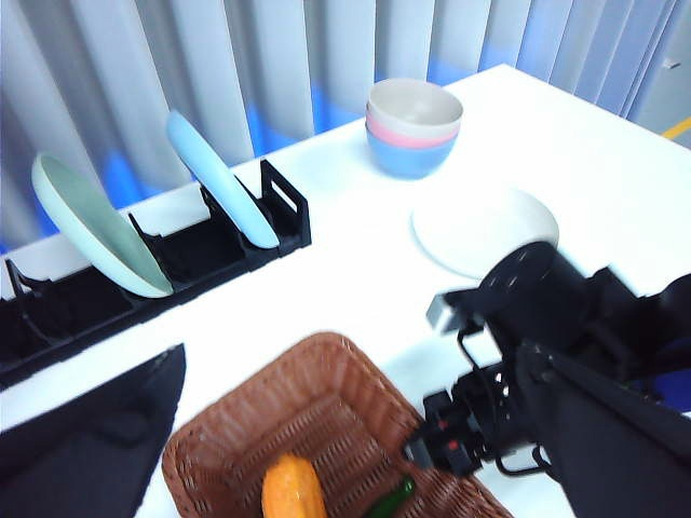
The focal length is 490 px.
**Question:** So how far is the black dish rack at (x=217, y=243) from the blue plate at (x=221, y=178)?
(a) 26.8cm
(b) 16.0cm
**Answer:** b

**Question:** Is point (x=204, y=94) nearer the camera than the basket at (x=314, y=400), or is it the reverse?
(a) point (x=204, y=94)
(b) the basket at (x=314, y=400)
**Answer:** b

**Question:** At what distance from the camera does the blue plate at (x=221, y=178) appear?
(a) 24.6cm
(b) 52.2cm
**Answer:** b

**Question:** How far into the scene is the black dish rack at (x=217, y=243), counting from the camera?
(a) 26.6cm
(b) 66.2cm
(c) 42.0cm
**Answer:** b

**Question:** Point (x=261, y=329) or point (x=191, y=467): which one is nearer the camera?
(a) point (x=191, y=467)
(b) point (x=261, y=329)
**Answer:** a

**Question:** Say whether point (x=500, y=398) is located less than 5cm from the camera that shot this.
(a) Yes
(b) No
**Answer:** b

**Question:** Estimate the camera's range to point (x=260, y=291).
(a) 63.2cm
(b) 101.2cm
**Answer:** a

